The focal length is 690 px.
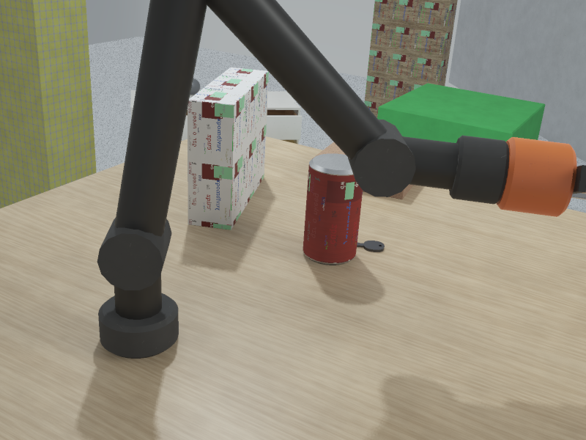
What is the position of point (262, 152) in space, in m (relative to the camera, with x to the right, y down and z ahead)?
(-0.046, -0.103, 1.052)

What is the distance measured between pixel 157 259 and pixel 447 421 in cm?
28.5

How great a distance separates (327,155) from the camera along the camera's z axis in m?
0.829

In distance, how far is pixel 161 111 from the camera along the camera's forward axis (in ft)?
1.832

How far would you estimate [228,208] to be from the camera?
0.894 metres

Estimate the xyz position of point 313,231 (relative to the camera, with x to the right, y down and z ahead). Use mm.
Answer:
(25, 13, 820)

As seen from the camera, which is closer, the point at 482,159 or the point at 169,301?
the point at 482,159

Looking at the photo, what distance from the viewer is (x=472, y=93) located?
279.5 cm

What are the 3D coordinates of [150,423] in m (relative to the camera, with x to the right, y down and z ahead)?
(-0.116, 0.166, 0.564)

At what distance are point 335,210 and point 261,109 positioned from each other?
0.272 meters

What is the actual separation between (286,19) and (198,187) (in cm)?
37.1

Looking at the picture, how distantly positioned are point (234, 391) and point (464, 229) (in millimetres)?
472

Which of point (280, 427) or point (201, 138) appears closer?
point (280, 427)

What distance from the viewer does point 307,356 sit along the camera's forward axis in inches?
26.00

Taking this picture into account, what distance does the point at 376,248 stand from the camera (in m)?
0.875

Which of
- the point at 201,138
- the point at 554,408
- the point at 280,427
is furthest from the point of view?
the point at 201,138

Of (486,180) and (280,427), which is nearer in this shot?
(280,427)

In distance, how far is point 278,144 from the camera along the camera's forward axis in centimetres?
124.4

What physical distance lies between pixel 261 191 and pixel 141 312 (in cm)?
42.9

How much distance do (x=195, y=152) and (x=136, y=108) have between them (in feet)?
1.002

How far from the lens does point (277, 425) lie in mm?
570

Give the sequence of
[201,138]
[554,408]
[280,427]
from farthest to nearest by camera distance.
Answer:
1. [201,138]
2. [554,408]
3. [280,427]

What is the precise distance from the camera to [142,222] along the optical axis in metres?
0.598
